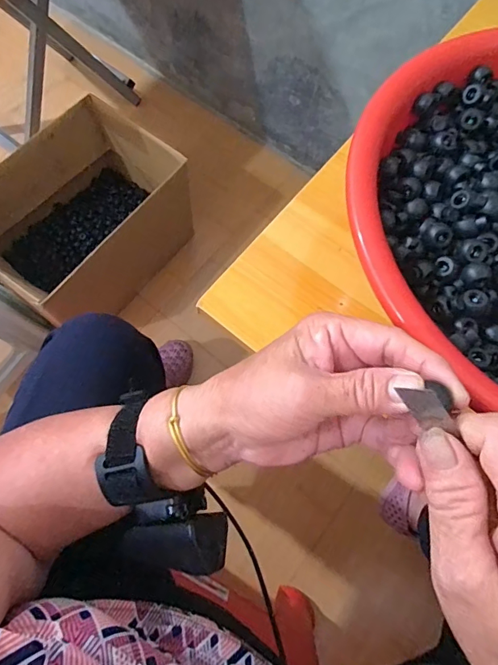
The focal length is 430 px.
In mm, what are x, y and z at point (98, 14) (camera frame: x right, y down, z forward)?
(-448, -941, 1161)

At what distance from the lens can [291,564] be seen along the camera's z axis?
793 millimetres

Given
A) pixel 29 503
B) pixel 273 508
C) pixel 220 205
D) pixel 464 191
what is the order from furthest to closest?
pixel 220 205 → pixel 273 508 → pixel 464 191 → pixel 29 503

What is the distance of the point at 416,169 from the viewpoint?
1.049 ft

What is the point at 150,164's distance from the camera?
0.802m

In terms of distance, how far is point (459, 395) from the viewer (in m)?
0.194

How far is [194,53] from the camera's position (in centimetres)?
100.6

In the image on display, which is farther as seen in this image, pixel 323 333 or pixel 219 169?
pixel 219 169

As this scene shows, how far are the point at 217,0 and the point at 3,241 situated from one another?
0.683 m

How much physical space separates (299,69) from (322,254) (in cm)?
65.0

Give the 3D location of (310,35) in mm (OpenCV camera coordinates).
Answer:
(113, -563, 775)

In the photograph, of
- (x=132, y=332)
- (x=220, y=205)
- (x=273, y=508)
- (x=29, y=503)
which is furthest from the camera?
(x=220, y=205)

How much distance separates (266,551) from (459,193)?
2.288 ft

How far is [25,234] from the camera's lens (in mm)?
855

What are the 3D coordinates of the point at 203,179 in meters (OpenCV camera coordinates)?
(-0.119, -0.392, 1.054)

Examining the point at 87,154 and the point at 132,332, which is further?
the point at 87,154

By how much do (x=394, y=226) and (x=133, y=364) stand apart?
0.913ft

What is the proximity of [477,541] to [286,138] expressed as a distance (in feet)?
3.227

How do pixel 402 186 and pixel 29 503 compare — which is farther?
pixel 402 186

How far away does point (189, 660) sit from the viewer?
0.934 ft

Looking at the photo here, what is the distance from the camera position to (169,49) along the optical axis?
103.8cm

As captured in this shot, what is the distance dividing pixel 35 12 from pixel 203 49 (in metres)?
0.386

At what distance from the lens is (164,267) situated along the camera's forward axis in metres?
0.926
